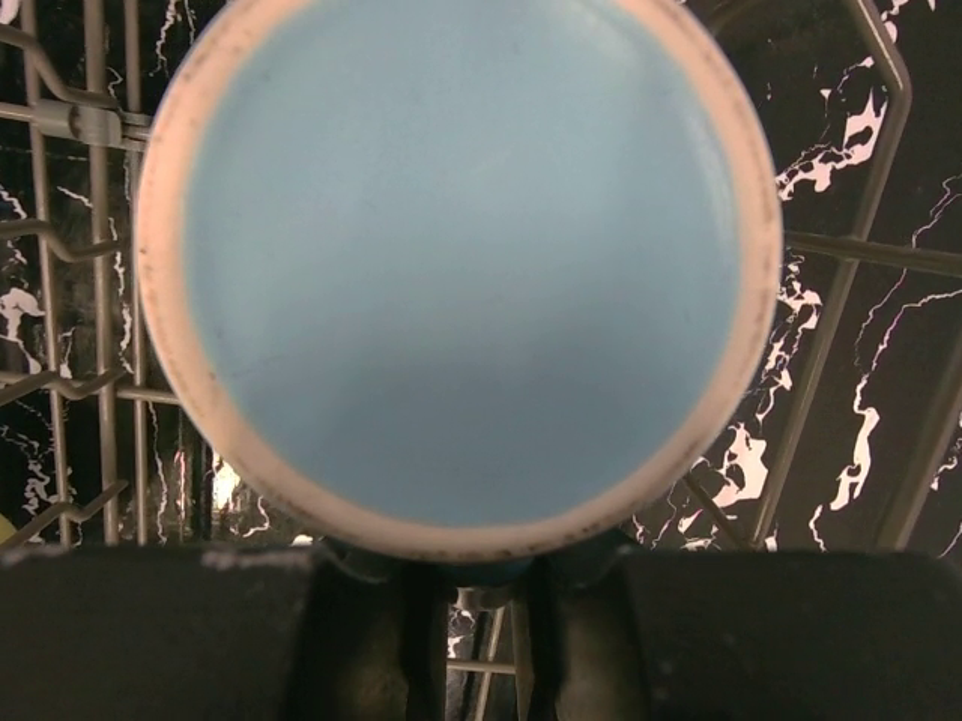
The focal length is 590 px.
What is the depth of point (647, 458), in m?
0.072
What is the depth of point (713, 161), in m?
0.070
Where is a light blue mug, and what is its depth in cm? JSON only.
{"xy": [459, 244], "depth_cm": 7.0}
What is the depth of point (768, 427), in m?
0.264
